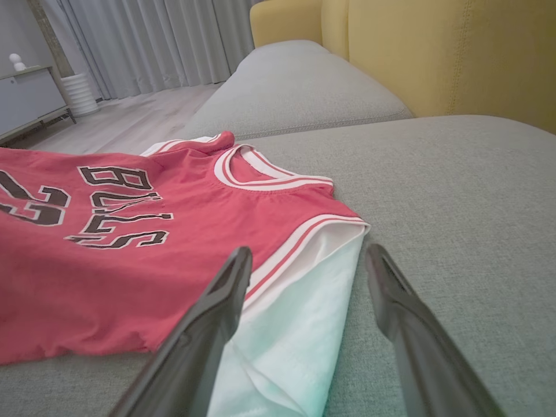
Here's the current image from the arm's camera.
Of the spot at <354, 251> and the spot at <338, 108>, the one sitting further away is the spot at <338, 108>.
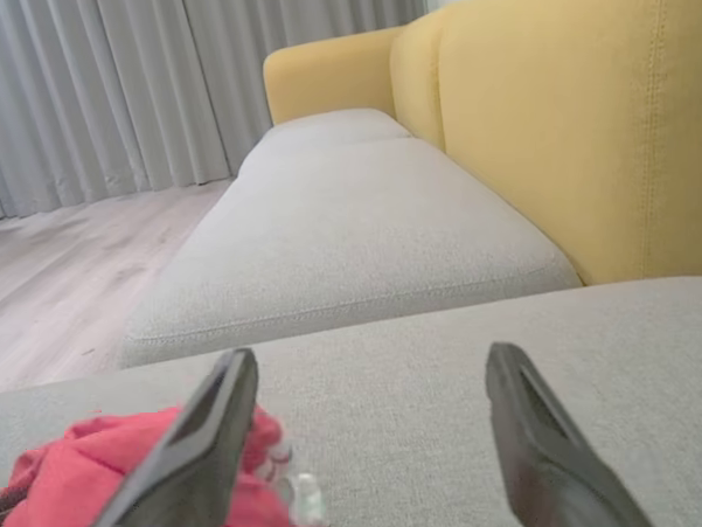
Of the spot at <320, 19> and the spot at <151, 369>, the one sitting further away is the spot at <320, 19>.
